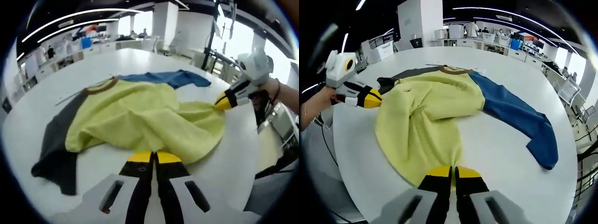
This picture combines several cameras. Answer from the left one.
Ranking the brown collar located at (x=100, y=86) and the blue sleeve located at (x=172, y=78) by distance from the camera, which comes out farther? Reply in plain English. Of the two, the brown collar located at (x=100, y=86) and the blue sleeve located at (x=172, y=78), the farther is the blue sleeve.
Now find how far the blue sleeve located at (x=172, y=78) is from the round white table located at (x=140, y=59). Answer in millimetres. A rough figure will do. Reply in plain English. Between the round white table located at (x=140, y=59) and the blue sleeve located at (x=172, y=78), the distance is 323 mm.
Does the yellow garment located at (x=140, y=116) appear closer to the camera than the round white table located at (x=140, y=59) in this picture? Reply YES or NO. YES
Which is nearer to us in this shot, the spot at pixel (x=163, y=148) or the spot at pixel (x=105, y=126)? Reply in plain English. The spot at pixel (x=163, y=148) and the spot at pixel (x=105, y=126) differ in depth, and the closer of them is the spot at pixel (x=163, y=148).
